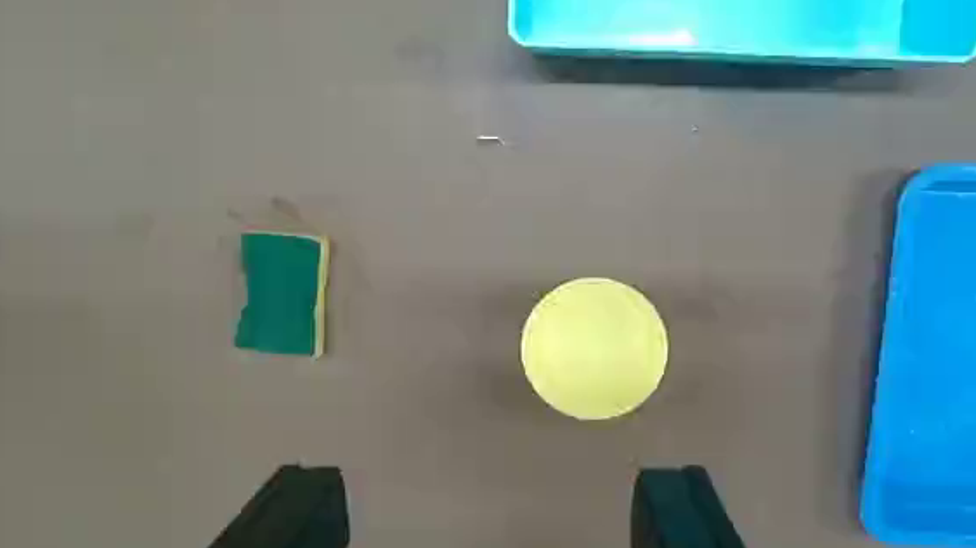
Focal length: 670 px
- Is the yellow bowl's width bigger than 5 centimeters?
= yep
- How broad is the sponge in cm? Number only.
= 6.9
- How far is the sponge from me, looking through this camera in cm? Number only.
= 57.9
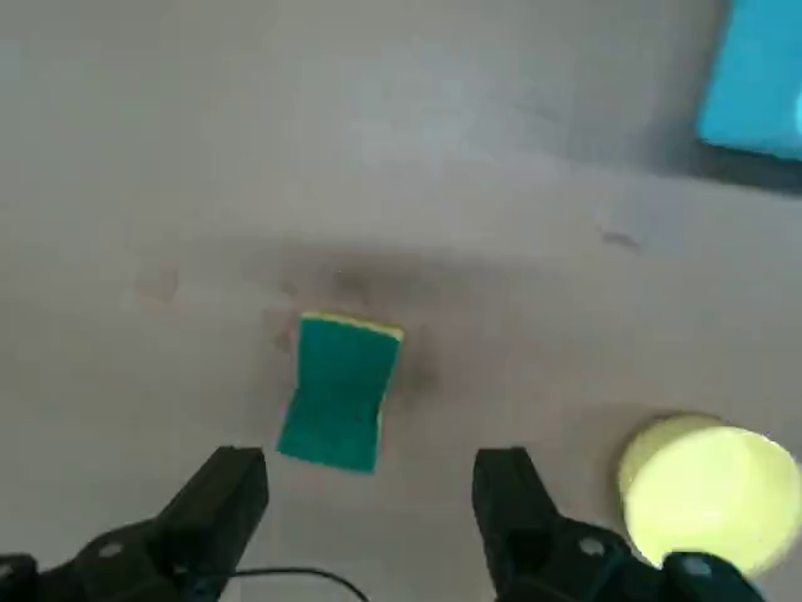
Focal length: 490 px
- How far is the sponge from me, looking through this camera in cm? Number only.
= 33.2
